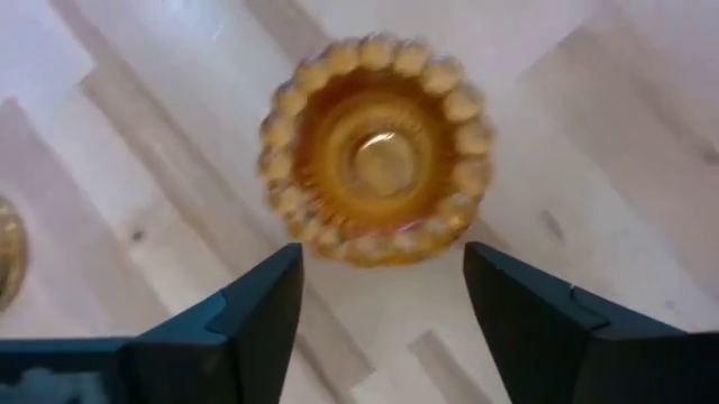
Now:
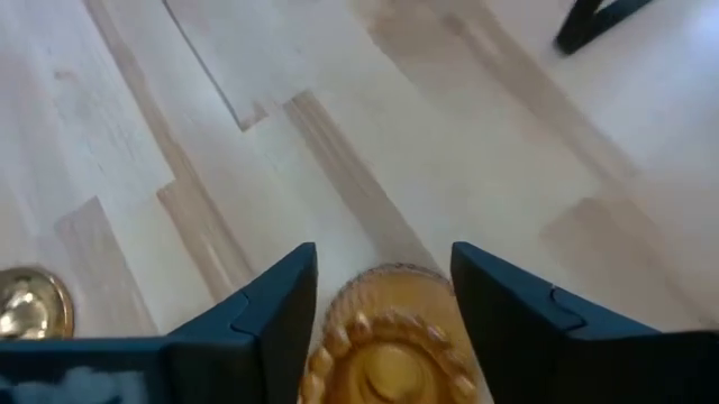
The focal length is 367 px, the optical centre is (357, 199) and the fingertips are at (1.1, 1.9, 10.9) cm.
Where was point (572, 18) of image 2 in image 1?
out of view
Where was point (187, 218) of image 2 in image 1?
[120, 109]
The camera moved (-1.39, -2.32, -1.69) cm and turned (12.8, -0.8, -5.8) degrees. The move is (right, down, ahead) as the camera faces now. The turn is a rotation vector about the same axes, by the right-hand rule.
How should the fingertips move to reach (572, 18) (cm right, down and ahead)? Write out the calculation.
In image 1: out of view, so can't triangulate
Depth by eye ≈ 17.3 cm
Right of the camera ≈ 10.3 cm
Down from the camera ≈ -8.7 cm
From the fingertips = (right, down, depth) − fingertips = (10.3, -8.7, 17.3) − (1.1, 1.9, 10.9) = (9.2, -10.6, 6.4) cm
If I closed now, would that point be between the fingertips? no
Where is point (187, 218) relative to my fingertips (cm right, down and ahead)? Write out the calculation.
In image 1: (120, 109)
Lens distortion: small
Without the rotation = (120, 109) rotated by (-12.8, 0.8, 5.8) degrees = (141, 171)
Parallax in y = 171 − 218 = -47 px
Pixels from centre = 171 − 199 = -28 px
Depth = (focal length × move down − pixels from centre × move ahead) / parallax = (367 × (-2.32) − (-28) × (-1.69)) / (-47) = (-851.44 − 47.32) / (-47) = -898.76 / (-47) = 19.1 cm
Right of the camera = (x − centre x) × depth / focal length = (187 − 357) × 19.1 / 367 = -8.8 cm
Down from the camera = (y − centre y) × depth / focal length = (218 − 199) × 19.1 / 367 = 1.0 cm
From the fingertips = (right, down, depth) − fingertips = (-8.8, 1.0, 19.1) − (1.1, 1.9, 10.9) = (-9.9, -0.9, 8.2) cm
If I closed now, would that point be between the fingertips? no
